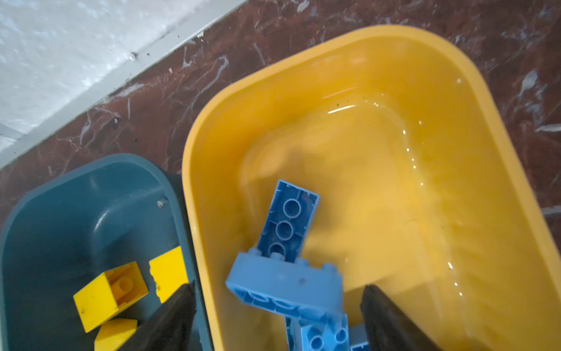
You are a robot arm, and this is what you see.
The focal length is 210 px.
> The spot at pixel [379, 237]: less than 70mm from camera?
No
> Depth check: is the spot at pixel [277, 103] in front of the spot at pixel [275, 62] from the camera's point of view?
Yes
> How far is the spot at pixel [215, 269] from me, looking through this camera?
129mm
> Give the depth of the spot at pixel [70, 340] relative to the camera.
181mm
> Depth reading at the spot at pixel [263, 45]?
196mm
> the spot at pixel [427, 317] further than 60mm from cam
Yes
